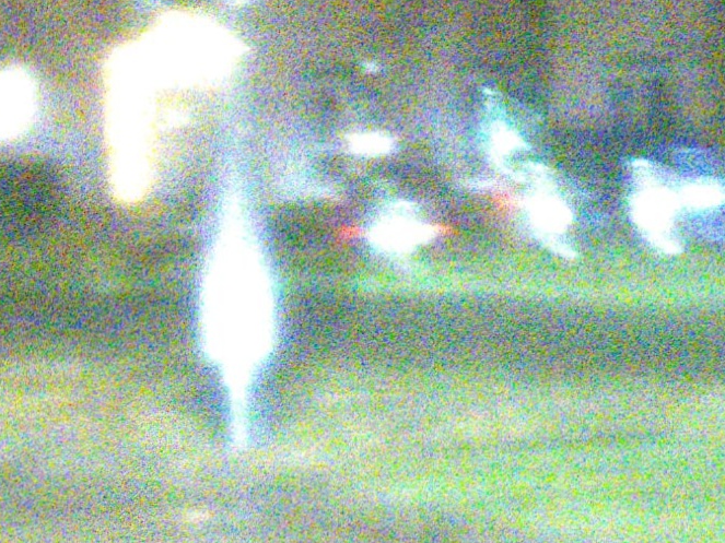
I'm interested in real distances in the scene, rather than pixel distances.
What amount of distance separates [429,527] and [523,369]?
7958mm

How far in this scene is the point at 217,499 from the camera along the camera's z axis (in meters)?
16.1

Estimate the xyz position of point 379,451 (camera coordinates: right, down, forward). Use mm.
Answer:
(87, 866, 18126)

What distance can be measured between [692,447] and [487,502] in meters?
2.57

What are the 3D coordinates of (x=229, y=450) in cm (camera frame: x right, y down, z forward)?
(-63, 84, 1780)

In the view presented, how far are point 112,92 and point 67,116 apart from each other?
3.29ft

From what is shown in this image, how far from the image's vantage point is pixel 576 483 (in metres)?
16.1

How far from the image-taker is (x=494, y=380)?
21675 millimetres

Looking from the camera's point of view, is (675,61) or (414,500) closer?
(414,500)

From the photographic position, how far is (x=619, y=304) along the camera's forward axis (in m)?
28.7

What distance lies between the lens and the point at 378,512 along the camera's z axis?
15243 millimetres

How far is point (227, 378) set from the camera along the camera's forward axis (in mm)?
22304

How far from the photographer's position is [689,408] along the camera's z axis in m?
19.2

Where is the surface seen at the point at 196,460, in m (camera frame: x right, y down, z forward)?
(-0.76, 0.87, 17.32)

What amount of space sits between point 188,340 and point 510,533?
40.1 ft

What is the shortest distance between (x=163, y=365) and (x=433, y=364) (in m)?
1.81

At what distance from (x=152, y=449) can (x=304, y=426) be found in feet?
3.56

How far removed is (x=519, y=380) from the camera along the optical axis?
21.7m

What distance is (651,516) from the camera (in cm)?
1445
